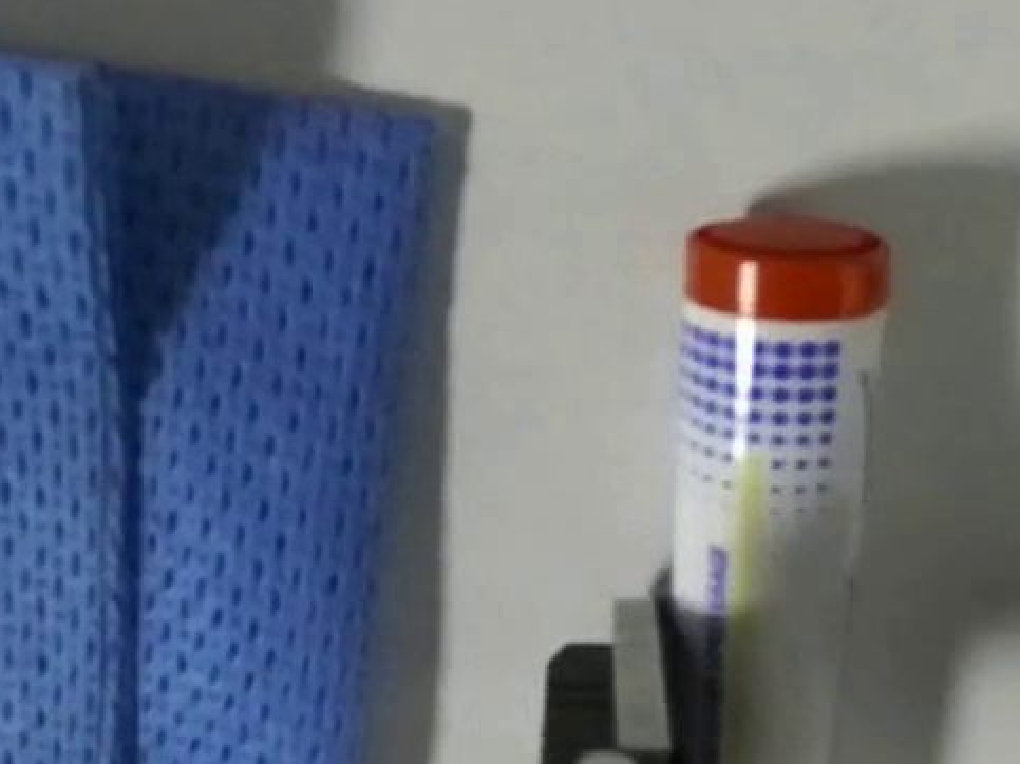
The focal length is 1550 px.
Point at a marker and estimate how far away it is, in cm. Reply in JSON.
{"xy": [780, 271], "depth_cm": 14.7}
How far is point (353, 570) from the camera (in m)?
0.17
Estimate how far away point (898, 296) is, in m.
0.16
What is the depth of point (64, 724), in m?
0.17
